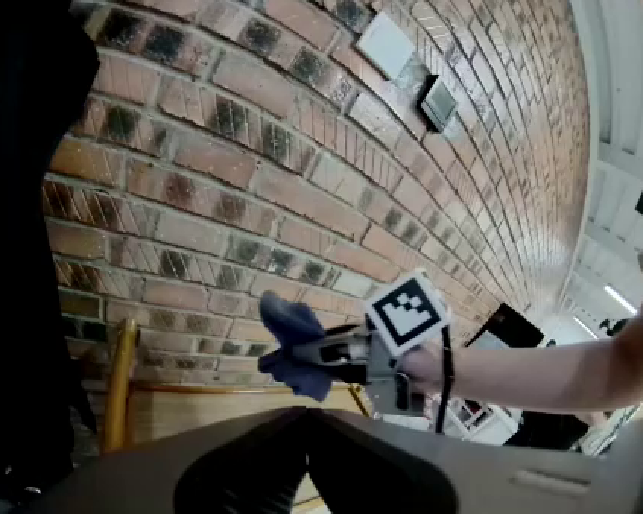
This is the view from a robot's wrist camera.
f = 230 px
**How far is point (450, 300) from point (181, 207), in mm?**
Somewhere around 945 millimeters.

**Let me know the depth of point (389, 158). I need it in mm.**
Looks like 426 millimeters.

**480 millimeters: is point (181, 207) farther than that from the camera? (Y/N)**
N

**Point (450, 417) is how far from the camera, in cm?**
Maybe 113.0 centimeters.

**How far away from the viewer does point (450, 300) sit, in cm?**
Looks like 86.0 centimeters.

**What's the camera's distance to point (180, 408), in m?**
Somewhere near 0.348 meters.

